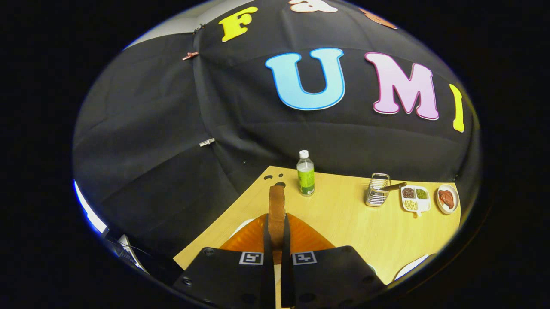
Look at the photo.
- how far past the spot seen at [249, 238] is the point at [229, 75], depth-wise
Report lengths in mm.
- About 523 millimetres.
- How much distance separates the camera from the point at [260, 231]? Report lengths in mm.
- About 105 millimetres.
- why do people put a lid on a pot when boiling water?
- The lid traps heat and steam, so the water boils sooner and uses less energy.
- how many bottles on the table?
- Just one
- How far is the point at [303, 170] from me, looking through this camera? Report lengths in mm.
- About 498 millimetres.
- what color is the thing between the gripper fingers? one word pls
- Brown
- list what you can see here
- A wooden table with a green-labeled bottle, a metal grater-like item, a sectioned tray of small food-like bits and a dish with something reddish-brown, plus big colorful letters on a black cloth and the gripper holding something brown.
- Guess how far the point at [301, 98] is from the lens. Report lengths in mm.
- About 552 millimetres.
